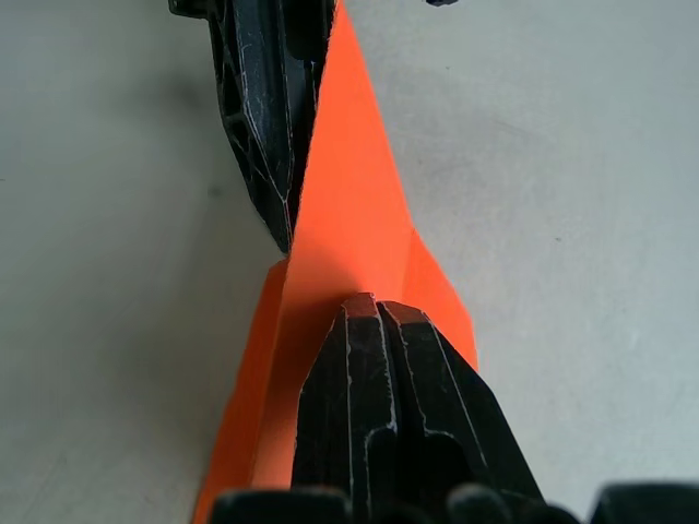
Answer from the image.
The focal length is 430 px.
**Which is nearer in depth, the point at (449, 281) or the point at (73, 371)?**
point at (73, 371)

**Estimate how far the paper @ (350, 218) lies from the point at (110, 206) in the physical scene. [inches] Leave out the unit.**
2.8

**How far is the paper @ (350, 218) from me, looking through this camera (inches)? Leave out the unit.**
4.3

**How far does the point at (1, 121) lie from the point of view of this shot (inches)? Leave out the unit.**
4.8

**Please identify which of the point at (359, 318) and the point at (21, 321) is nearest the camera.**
point at (359, 318)

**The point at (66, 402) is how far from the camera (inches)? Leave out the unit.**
4.1

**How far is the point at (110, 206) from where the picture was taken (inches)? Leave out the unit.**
4.9

